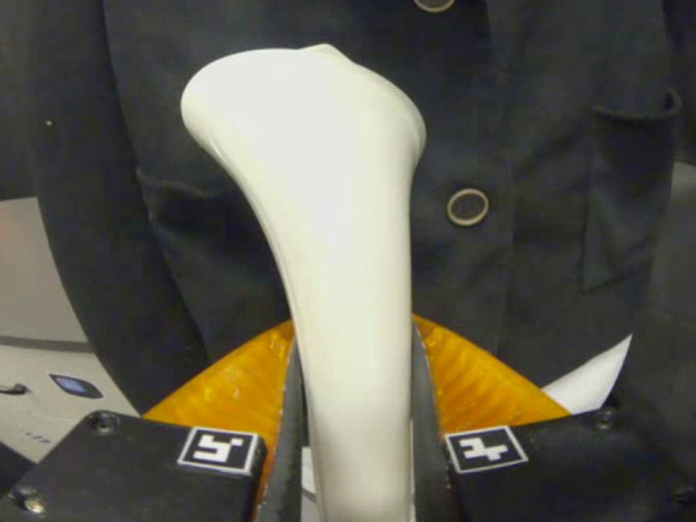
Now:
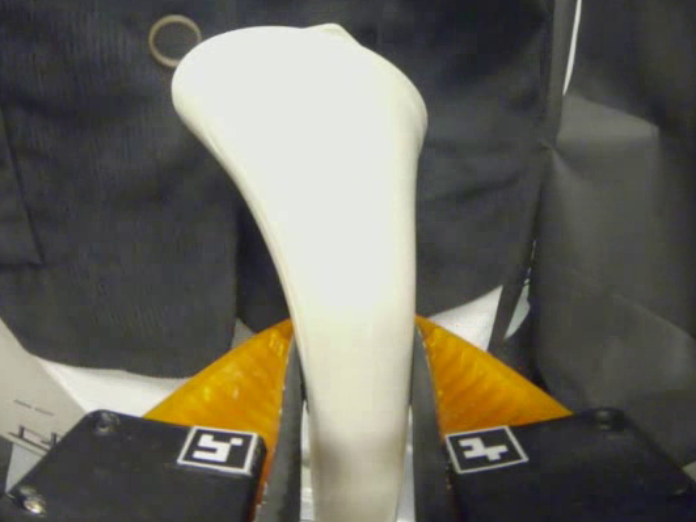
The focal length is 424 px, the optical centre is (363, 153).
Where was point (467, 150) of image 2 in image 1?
[637, 236]
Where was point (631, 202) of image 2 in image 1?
[695, 240]
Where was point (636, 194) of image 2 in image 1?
out of view
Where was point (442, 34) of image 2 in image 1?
[631, 164]
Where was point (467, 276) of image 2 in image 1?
[624, 318]
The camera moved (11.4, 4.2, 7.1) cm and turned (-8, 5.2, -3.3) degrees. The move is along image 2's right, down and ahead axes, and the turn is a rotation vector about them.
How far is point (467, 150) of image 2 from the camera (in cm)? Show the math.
In image 1: (637, 236)
Lens distortion: too large to triangulate
Depth: about 19.2 cm
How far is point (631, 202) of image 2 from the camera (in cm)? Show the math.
In image 1: (695, 240)
Lens distortion: too large to triangulate
Depth: about 62.8 cm
